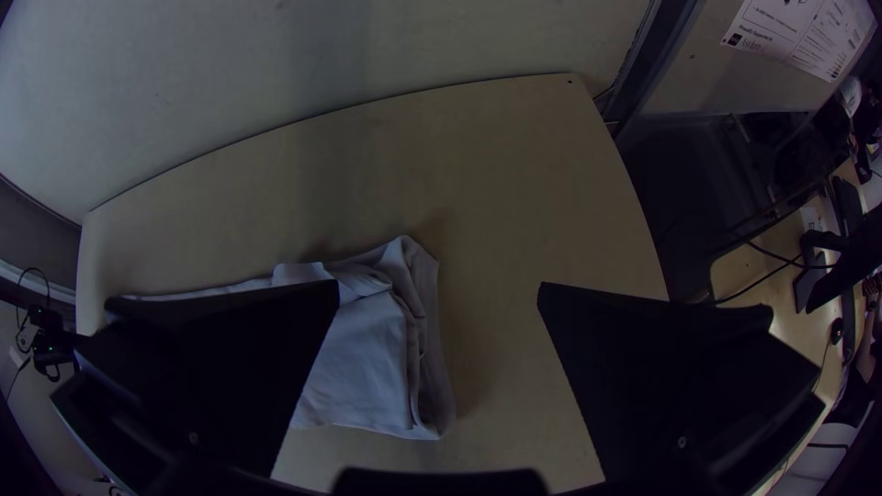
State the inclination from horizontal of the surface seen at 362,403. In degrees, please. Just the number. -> 14
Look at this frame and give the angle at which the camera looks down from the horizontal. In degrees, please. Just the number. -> 76
